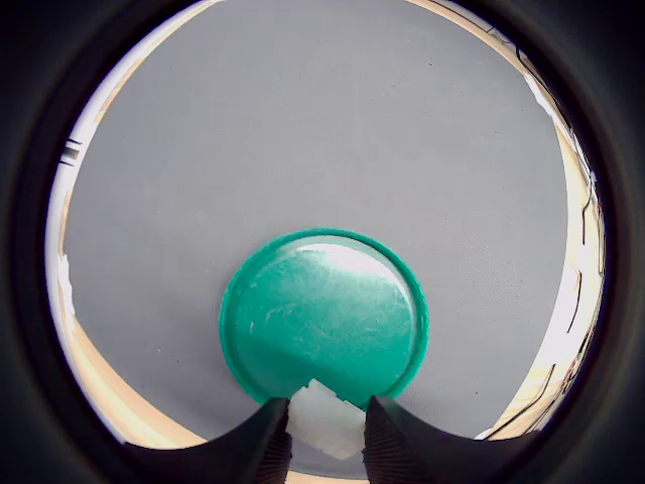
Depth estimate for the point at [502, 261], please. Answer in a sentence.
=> From the look of it, the point at [502, 261] is 116 millimeters from the camera.
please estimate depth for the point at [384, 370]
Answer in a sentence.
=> Looking through the camera, the point at [384, 370] is about 110 millimeters away.
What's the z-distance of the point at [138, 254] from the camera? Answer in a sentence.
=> The camera's distance to the point at [138, 254] comes out to 109 millimeters.
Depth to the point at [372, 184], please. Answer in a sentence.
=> The point at [372, 184] appears at a camera distance of 113 millimeters.
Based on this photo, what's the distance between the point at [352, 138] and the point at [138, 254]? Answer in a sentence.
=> Taking depth into account, the point at [352, 138] and the point at [138, 254] are 115 millimeters apart.
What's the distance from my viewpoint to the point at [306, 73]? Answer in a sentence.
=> The estimated depth of the point at [306, 73] from the camera is 112 millimeters.
